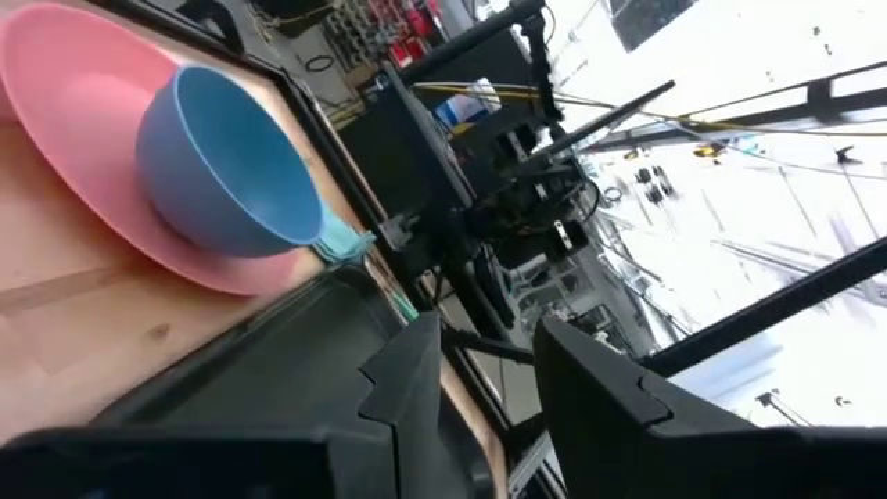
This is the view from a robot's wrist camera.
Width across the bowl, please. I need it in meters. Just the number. 0.123
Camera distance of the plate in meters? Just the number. 0.275
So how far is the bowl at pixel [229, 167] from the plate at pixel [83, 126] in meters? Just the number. 0.120
